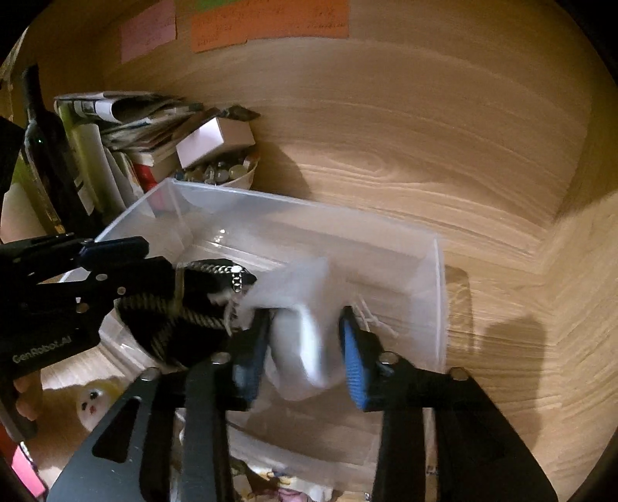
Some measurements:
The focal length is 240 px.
<question>Report the depth value at the smooth wooden shelf at (425,155). Use meters. Just the number.</question>
<answer>0.226</answer>
<question>What's the camera depth reading for the white cloth pouch at (301,328)? Use meters. Just the number.</question>
<answer>0.101</answer>
<question>Find how much deeper the spot at (328,121) is than the spot at (379,311) in this image. Use meters. Just the number.</question>
<answer>0.051</answer>
<question>Taking the spot at (466,256) as the reference, how far behind it is the spot at (293,147) in depth? Use meters. Just the number.</question>
<answer>0.041</answer>
<question>How far into the scene is the spot at (503,203), counting from the camera? Use meters. Just the number.</question>
<answer>0.215</answer>
<question>Judge whether the spot at (342,187) lies more than 0.2 m away from the camera.</question>
<answer>yes</answer>
<question>Using depth, how far is the smooth wooden shelf at (425,155) from the white cloth pouch at (301,328)? Use meters. Just the number.</question>
<answer>0.237</answer>
<question>dist the spot at (503,203) to the spot at (289,327)? Use meters. Just the number.</question>
<answer>0.297</answer>
